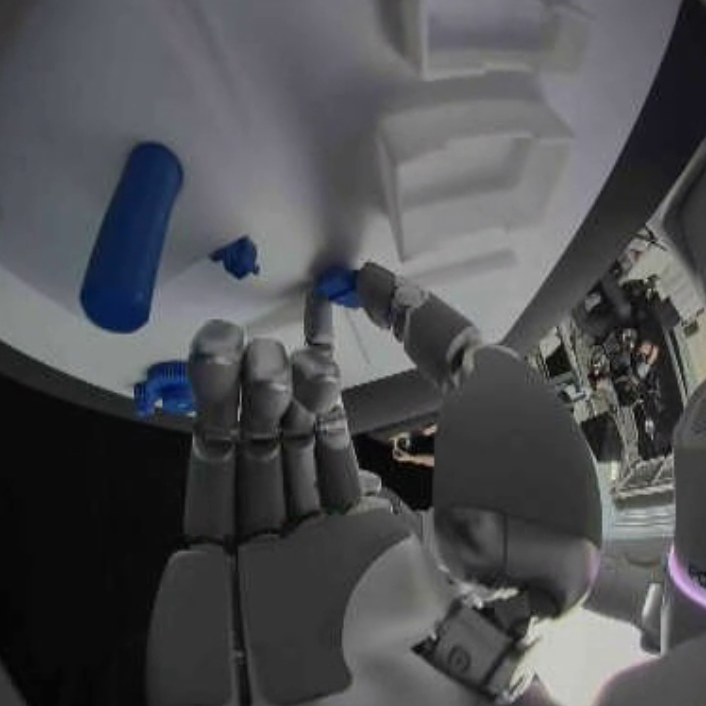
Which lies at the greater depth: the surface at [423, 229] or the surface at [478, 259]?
It's the surface at [478, 259].
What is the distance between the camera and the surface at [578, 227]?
4.8 inches, roughly.
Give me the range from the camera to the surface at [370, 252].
Depth: 4.9 inches.
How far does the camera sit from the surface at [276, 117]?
Maybe 2.5 inches.
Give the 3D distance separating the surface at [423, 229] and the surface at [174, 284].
Around 4.7 inches.
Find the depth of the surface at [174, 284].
Roughly 4.3 inches from the viewpoint.
